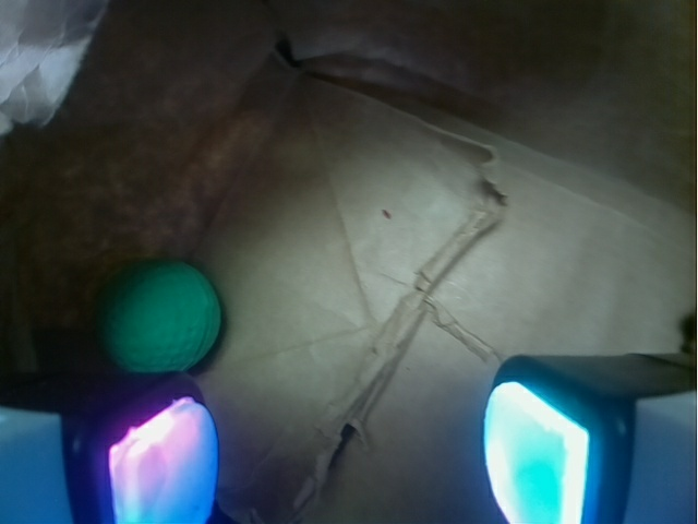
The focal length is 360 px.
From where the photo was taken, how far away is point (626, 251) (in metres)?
0.113

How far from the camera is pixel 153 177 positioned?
125mm

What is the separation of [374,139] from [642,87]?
83mm

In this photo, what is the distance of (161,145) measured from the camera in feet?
0.392

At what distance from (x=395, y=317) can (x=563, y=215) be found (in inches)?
2.62

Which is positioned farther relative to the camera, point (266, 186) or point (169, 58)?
point (266, 186)

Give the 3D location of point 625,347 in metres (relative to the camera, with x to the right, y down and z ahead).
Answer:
(0.094, 0.026, 0.109)

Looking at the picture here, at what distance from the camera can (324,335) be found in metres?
0.127

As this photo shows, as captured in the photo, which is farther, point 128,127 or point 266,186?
point 266,186

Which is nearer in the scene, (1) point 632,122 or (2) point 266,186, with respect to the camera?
(1) point 632,122

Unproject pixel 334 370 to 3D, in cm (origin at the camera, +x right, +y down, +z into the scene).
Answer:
(0.1, 3.6, 12.4)

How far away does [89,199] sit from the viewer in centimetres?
11.1

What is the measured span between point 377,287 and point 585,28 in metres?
0.096

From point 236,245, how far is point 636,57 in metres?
0.140

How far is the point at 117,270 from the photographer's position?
127mm

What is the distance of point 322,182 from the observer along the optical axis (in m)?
0.135

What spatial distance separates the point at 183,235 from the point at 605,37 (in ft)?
0.497

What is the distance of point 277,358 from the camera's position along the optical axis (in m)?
0.129

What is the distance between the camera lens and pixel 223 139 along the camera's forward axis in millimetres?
139

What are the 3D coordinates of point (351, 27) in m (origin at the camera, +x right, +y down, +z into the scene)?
(0.006, -0.079, 0.115)

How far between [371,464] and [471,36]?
14.0cm
